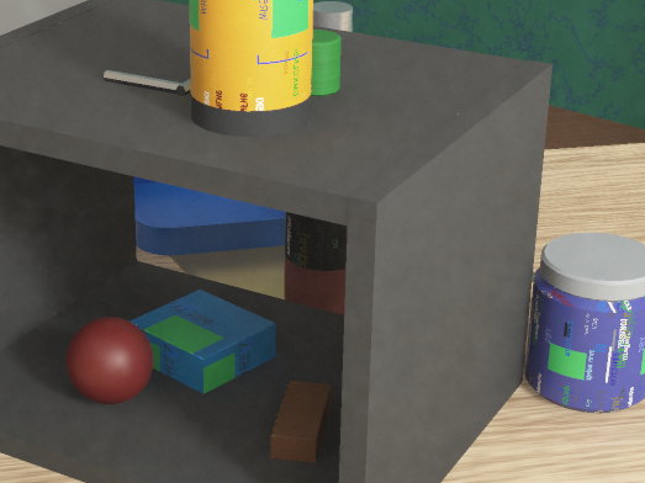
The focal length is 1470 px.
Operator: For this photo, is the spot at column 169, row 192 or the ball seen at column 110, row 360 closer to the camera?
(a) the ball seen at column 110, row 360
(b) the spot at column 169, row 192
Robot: (a)
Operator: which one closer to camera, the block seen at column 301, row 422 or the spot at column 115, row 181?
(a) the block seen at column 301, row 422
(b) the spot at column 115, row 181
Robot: (a)
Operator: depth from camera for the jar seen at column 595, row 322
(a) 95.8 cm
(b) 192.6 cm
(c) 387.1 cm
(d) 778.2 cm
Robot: (a)
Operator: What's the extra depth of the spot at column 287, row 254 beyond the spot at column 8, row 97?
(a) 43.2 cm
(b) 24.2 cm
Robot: (b)
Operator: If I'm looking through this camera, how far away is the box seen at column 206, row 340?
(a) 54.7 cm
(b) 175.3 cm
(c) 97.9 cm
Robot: (c)
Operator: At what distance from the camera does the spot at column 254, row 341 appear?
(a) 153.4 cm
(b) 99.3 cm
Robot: (b)
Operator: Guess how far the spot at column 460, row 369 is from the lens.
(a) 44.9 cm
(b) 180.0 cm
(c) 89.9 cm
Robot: (c)
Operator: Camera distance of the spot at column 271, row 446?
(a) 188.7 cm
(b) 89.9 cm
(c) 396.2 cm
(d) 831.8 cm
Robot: (b)
